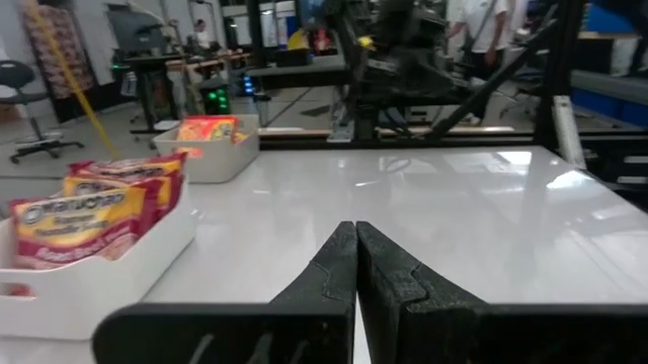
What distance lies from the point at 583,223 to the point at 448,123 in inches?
13.52

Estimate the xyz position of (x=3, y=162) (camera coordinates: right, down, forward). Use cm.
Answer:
(-345.6, -24.5, 347.6)

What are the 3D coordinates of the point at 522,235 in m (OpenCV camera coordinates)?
(0.230, 0.058, 0.381)

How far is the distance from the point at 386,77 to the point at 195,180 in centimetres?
37.1

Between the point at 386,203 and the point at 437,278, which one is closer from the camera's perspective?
the point at 437,278

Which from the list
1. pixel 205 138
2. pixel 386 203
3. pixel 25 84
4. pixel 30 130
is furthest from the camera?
pixel 30 130

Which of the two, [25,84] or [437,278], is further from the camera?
[25,84]

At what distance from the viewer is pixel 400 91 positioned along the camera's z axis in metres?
0.483

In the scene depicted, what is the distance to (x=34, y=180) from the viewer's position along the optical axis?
9.705 feet

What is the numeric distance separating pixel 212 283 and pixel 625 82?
2933mm

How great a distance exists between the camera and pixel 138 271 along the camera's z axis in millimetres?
310

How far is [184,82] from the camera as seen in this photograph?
4330 millimetres

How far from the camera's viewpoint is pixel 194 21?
468.3cm

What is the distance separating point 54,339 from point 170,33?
14.830 ft

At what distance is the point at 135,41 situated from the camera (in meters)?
3.719

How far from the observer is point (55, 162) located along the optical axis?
11.128 ft

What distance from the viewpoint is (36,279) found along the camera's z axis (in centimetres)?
24.5

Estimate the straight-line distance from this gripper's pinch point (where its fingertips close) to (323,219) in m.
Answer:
0.337

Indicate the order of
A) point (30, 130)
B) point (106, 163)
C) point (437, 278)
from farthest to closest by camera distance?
1. point (30, 130)
2. point (106, 163)
3. point (437, 278)

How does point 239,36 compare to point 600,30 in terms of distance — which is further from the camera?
point 239,36

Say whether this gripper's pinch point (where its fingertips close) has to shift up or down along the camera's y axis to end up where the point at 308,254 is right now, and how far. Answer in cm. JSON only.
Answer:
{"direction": "down", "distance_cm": 6.0}

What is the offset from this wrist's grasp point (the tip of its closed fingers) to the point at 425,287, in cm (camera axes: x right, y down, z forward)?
(0.9, 0.1, -4.5)

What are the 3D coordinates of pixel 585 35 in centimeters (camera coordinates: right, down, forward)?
(184.8, -106.6, 231.3)

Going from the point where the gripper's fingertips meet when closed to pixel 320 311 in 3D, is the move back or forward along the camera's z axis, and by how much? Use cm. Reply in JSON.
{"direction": "back", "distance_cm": 7.5}

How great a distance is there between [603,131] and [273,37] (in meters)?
0.969

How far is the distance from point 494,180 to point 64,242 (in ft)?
1.866

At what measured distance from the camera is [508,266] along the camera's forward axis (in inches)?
13.05
